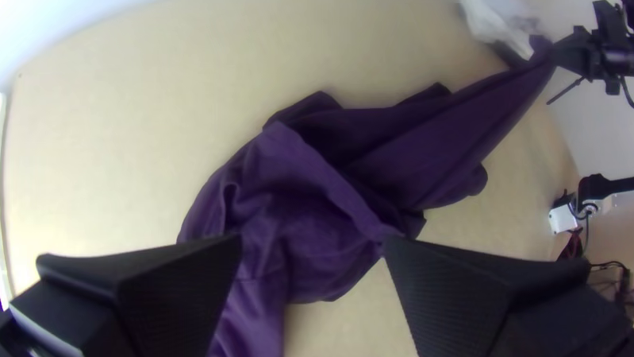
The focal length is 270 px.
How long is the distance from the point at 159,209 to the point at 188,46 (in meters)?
0.238

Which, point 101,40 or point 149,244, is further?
point 101,40

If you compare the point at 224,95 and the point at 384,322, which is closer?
the point at 384,322

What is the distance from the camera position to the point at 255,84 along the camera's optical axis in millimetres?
339

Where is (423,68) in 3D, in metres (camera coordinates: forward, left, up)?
(0.435, -0.191, 0.194)

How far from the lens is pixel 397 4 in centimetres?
49.5

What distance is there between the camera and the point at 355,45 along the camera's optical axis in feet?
1.344

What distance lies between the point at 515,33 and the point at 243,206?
708 millimetres

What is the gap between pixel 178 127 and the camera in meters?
0.296

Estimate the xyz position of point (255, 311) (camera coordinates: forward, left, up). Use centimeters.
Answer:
(22.7, 5.6, -12.2)

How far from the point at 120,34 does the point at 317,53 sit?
1.094ft

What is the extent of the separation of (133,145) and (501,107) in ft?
1.493

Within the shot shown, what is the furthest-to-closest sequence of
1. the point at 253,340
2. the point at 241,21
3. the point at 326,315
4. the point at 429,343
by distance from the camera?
the point at 241,21
the point at 326,315
the point at 253,340
the point at 429,343

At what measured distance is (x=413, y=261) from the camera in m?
0.088

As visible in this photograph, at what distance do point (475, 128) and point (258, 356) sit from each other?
1.150ft

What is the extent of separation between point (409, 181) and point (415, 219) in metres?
0.049

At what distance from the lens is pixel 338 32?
0.410 metres

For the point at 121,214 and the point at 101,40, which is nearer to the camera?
the point at 121,214

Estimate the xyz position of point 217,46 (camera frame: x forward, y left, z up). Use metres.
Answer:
(0.346, 0.144, 0.191)

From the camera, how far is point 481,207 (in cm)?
37.0

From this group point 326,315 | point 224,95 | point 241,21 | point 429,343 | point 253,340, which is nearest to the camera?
point 429,343

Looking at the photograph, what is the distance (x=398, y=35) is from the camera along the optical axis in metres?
0.452

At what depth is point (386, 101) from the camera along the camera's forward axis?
1.261 ft
